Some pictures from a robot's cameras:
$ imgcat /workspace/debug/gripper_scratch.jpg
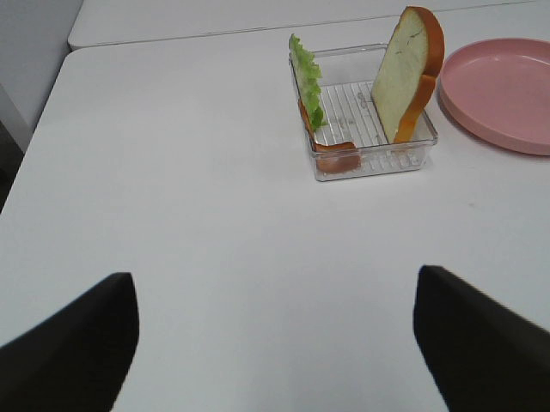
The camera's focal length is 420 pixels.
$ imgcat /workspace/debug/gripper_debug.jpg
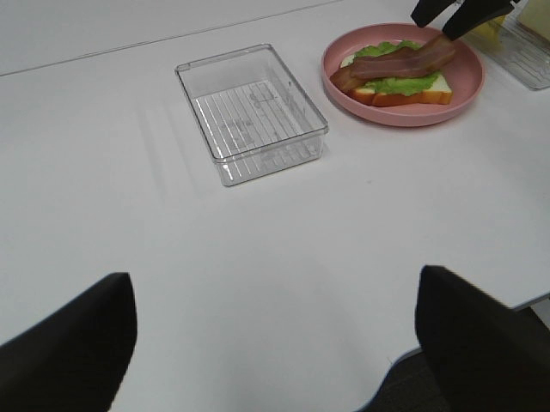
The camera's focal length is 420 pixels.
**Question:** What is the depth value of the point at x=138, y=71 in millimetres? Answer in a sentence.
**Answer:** The estimated depth of the point at x=138, y=71 from the camera is 628 millimeters.

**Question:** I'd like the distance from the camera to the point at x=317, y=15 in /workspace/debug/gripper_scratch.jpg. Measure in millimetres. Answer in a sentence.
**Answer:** From where the picture was taken, the point at x=317, y=15 in /workspace/debug/gripper_scratch.jpg is about 713 millimeters away.

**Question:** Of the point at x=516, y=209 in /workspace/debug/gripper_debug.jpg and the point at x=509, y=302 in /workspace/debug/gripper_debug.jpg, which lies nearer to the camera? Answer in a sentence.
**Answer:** Between the point at x=516, y=209 in /workspace/debug/gripper_debug.jpg and the point at x=509, y=302 in /workspace/debug/gripper_debug.jpg, the lens is nearest to the point at x=509, y=302 in /workspace/debug/gripper_debug.jpg.

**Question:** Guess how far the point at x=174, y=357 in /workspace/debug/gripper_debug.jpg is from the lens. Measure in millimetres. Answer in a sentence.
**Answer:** Judging by eye, the point at x=174, y=357 in /workspace/debug/gripper_debug.jpg is 354 millimeters from the camera.

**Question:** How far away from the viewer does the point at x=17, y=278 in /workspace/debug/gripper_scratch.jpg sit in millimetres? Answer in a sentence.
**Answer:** The point at x=17, y=278 in /workspace/debug/gripper_scratch.jpg lies at roughly 413 millimeters from the camera.

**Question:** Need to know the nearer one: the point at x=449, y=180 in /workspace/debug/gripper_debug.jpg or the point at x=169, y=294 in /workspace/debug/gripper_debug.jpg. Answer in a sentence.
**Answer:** Of the two, the point at x=449, y=180 in /workspace/debug/gripper_debug.jpg and the point at x=169, y=294 in /workspace/debug/gripper_debug.jpg, the one nearest the camera is the point at x=169, y=294 in /workspace/debug/gripper_debug.jpg.

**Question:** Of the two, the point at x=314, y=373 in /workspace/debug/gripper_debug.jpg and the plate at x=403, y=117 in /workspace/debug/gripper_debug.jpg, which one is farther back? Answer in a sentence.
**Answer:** Between the point at x=314, y=373 in /workspace/debug/gripper_debug.jpg and the plate at x=403, y=117 in /workspace/debug/gripper_debug.jpg, the one lying at greater depth is the plate at x=403, y=117 in /workspace/debug/gripper_debug.jpg.

